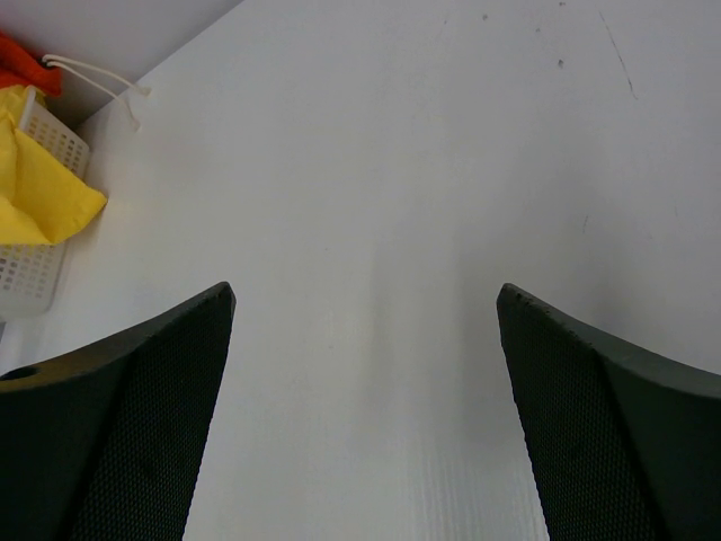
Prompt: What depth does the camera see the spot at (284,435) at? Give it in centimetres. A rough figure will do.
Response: The camera is 34 cm from the spot at (284,435).

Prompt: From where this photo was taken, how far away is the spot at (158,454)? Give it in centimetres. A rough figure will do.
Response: Close to 9 cm.

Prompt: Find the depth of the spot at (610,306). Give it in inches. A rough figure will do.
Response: Roughly 10 in from the viewpoint.

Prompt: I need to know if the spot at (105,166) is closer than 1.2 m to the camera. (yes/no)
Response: Yes.

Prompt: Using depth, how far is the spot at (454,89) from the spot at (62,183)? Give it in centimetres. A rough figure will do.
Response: 65 cm or so.

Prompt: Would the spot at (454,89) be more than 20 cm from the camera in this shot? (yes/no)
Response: Yes.

